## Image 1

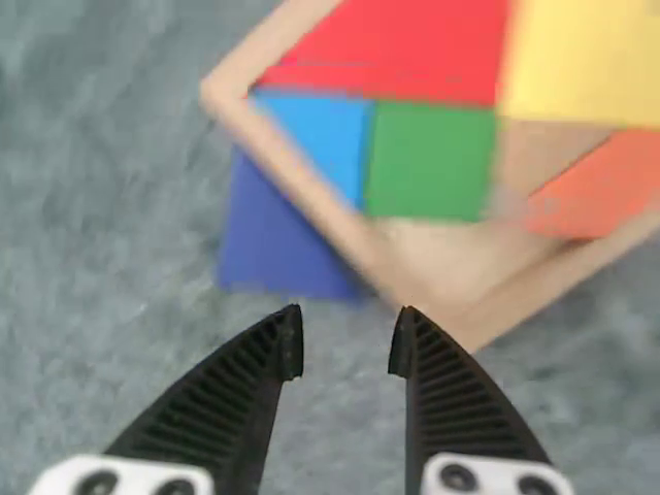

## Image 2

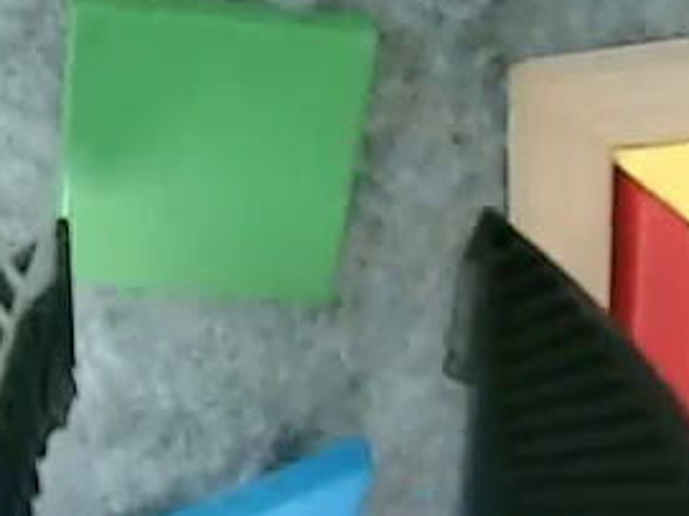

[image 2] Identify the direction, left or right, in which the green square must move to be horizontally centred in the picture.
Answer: right
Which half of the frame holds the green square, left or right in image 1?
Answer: right
